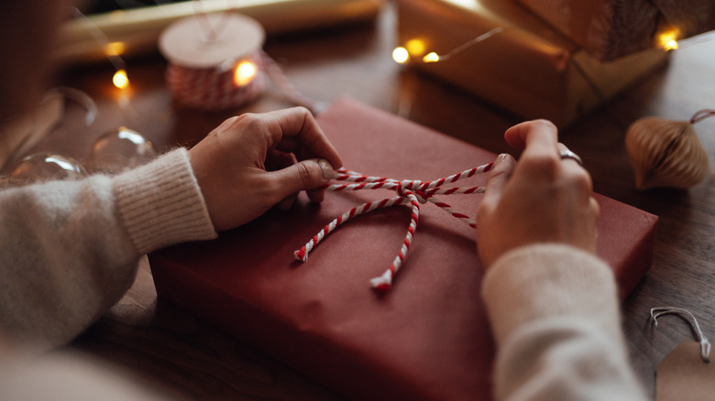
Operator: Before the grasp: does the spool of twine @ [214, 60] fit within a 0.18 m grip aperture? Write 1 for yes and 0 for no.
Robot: 1
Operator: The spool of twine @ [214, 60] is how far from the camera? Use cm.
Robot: about 73.8 cm
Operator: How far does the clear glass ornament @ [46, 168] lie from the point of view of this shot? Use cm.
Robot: about 64.6 cm
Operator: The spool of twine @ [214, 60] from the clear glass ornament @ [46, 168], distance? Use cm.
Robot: about 17.5 cm
